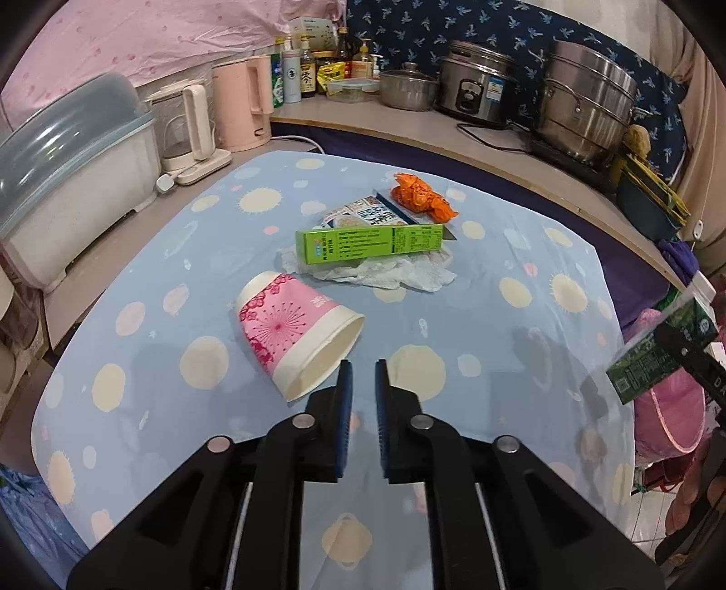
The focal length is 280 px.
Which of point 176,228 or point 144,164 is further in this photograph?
point 144,164

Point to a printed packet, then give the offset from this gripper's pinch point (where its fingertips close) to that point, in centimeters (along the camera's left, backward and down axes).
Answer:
(364, 217), offset (-0.1, -19.9, -12.8)

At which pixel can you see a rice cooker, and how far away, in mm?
[477,91], 581 mm

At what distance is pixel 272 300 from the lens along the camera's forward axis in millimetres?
187

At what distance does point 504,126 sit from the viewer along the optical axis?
68.8 centimetres

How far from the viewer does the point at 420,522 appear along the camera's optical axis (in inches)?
5.71

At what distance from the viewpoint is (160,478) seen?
0.138 metres

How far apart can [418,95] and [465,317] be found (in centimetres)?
72.9

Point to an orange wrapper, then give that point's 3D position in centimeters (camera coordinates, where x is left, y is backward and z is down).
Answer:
(419, 197), at (-7.2, -33.8, -12.5)

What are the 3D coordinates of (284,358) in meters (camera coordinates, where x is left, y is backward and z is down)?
(0.049, -0.164, 0.039)

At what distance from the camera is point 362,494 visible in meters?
0.158

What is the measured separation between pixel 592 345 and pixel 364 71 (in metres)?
1.079

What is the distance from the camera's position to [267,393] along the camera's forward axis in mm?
200

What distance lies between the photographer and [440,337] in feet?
0.806

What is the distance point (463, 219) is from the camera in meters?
0.363

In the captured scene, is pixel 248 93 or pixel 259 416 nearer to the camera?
pixel 259 416

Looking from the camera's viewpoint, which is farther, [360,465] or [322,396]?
[360,465]

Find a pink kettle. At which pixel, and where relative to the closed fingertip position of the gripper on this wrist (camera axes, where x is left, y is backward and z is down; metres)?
(240, 108), offset (0.290, -0.371, -0.472)

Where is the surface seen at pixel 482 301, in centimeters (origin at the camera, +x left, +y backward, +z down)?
(-12.5, -27.6, 0.8)

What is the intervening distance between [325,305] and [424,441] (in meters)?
0.128

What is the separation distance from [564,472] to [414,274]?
0.824ft

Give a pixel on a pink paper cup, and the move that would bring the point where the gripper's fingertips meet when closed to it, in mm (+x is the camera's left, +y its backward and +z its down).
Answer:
[296, 335], offset (42, -39, -9)

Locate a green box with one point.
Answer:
[368, 244]
